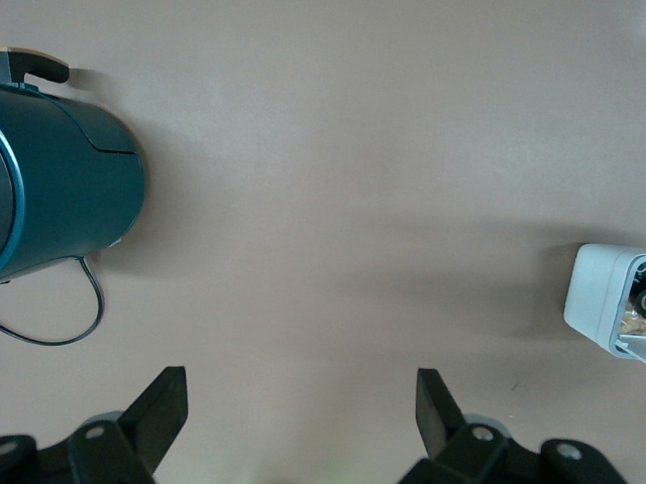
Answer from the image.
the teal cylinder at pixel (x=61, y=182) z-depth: 0.41 metres
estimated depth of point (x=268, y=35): 0.57 metres
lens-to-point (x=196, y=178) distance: 0.61 metres
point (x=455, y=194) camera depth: 0.61 metres
